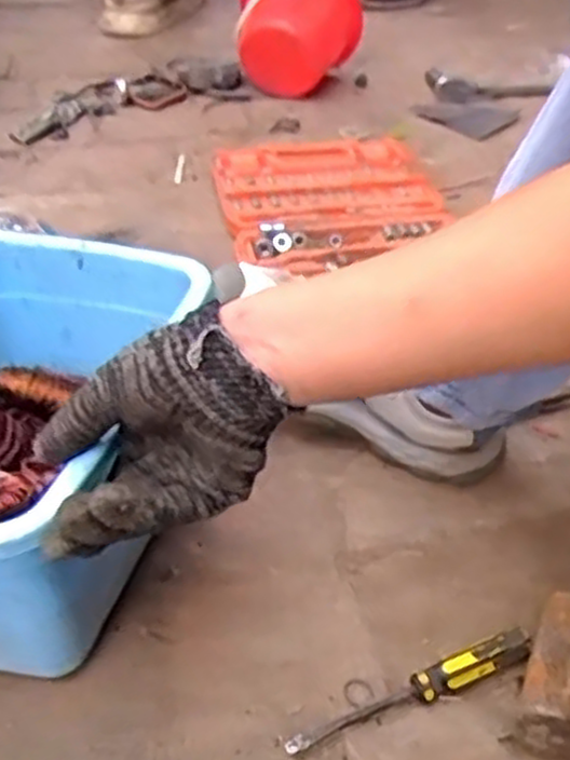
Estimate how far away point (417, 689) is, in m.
0.504
